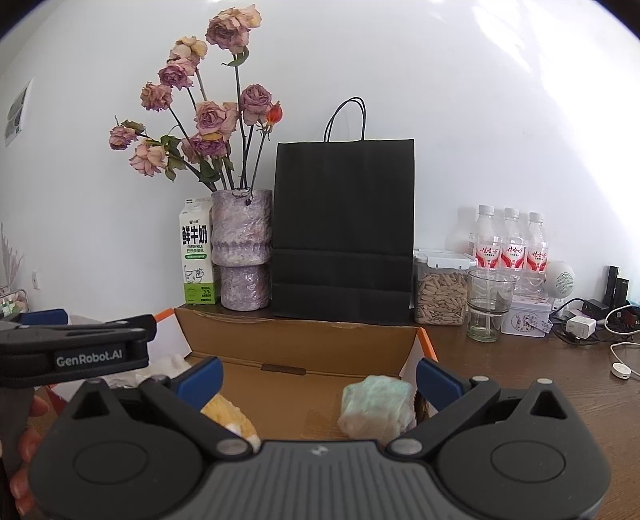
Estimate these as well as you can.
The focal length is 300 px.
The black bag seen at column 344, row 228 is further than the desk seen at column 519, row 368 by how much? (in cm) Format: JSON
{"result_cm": 16.5}
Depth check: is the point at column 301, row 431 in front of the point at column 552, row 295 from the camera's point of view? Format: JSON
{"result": true}
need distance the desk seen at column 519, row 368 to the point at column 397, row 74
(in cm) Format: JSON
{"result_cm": 61.3}
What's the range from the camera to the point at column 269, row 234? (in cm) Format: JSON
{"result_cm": 57.7}
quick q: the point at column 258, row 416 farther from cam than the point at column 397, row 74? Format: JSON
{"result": false}
